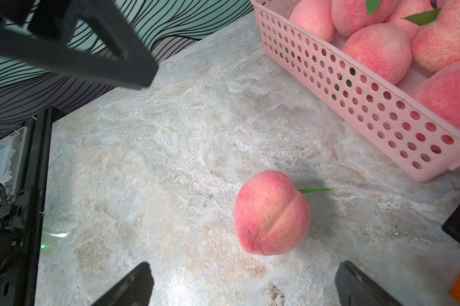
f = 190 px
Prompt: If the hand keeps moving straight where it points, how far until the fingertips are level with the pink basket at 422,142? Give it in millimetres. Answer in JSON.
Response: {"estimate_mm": 102}

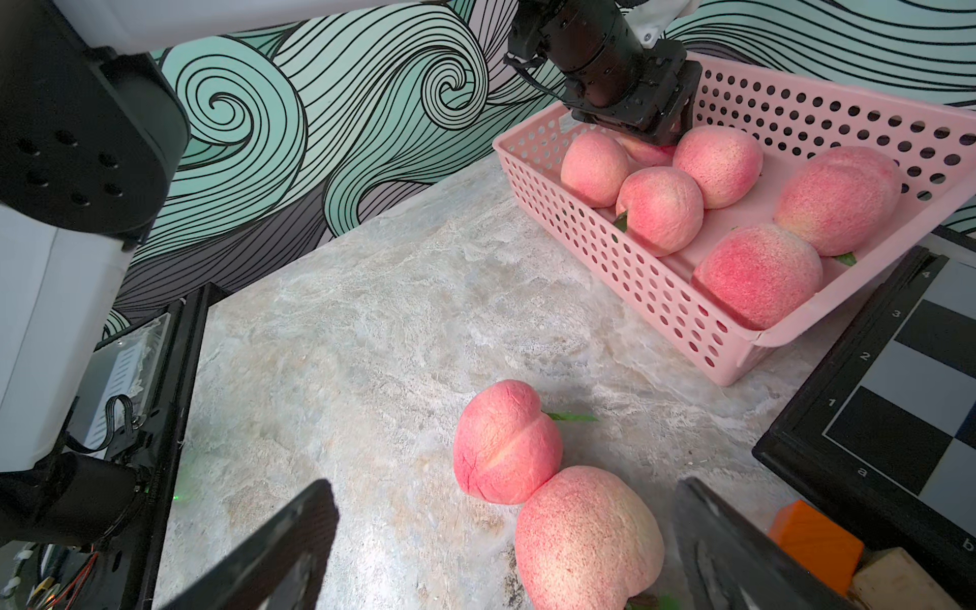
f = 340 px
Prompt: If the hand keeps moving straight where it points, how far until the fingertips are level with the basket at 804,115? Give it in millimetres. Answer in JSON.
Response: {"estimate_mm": 314}

